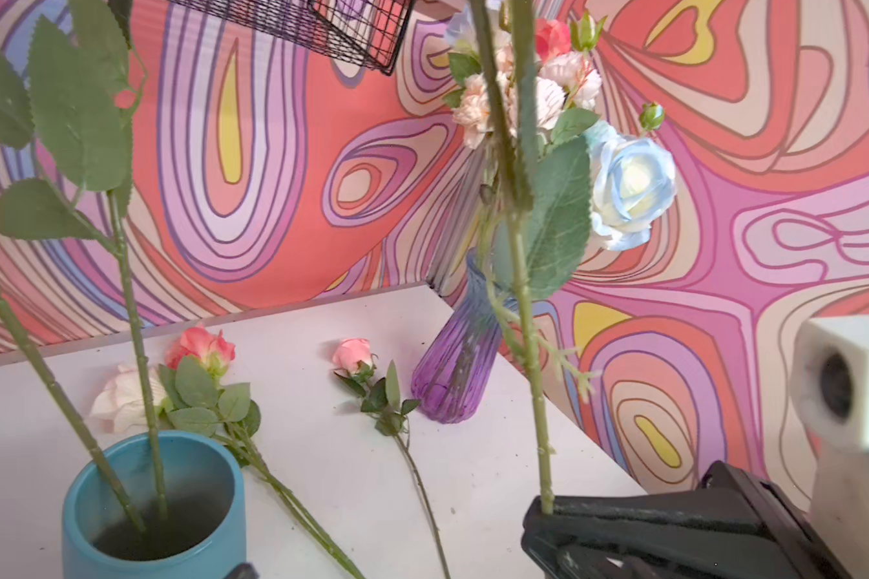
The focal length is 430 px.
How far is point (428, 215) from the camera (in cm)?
83.9
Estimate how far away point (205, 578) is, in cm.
20.0
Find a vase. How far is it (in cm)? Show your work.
Pixel: (457, 364)
Edges: (441, 329), (496, 354)
Apparent size = sqrt((496 - 441)**2 + (354 - 329)**2) = 60 px
Physical size ~ 7.9 cm
Distance = focal length * physical size / apparent size = 430 * 7.9 / 60 = 56.6 cm
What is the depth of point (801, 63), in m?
0.52
